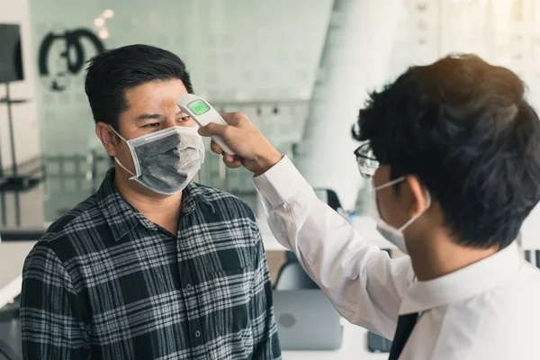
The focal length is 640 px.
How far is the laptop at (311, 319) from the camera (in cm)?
242.8
